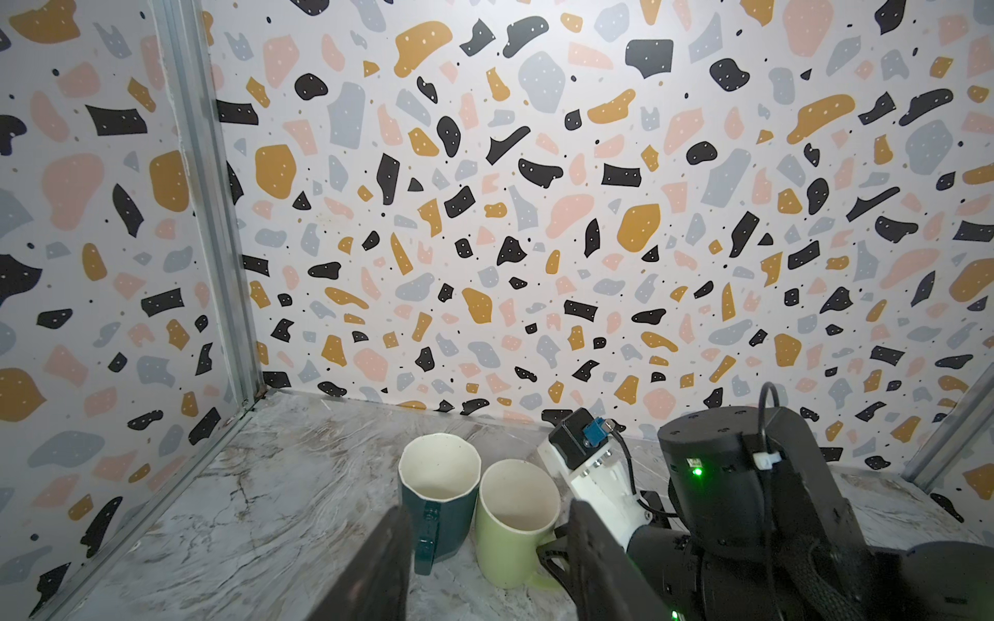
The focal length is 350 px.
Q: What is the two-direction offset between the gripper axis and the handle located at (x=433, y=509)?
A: left: 51 millimeters and down: 202 millimeters
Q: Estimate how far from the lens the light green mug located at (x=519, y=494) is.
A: 394 millimeters
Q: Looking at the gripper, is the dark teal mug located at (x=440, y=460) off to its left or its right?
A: left
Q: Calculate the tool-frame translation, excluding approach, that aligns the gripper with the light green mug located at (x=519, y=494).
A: right: 36 millimeters and down: 247 millimeters
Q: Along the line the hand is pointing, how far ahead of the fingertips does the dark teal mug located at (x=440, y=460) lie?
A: 232 millimeters
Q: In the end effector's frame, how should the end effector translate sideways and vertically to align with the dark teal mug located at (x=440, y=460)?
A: left: 54 millimeters and down: 218 millimeters
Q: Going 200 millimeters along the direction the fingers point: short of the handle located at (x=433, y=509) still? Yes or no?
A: no
